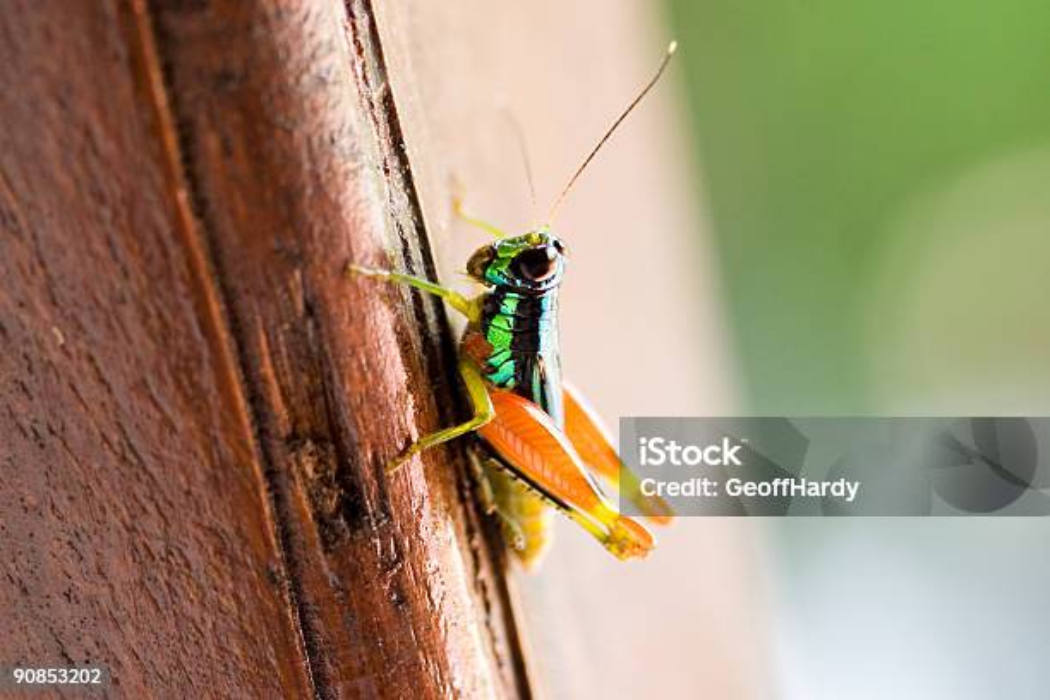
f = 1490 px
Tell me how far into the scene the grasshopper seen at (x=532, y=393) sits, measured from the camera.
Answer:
0.081 meters.
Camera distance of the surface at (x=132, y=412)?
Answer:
0.055 meters.
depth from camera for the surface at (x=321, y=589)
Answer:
0.059 meters.
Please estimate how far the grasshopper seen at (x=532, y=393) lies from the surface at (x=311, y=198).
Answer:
0.029 meters.
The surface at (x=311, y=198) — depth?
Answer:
0.054 meters.
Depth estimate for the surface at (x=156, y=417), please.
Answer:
0.055 meters.
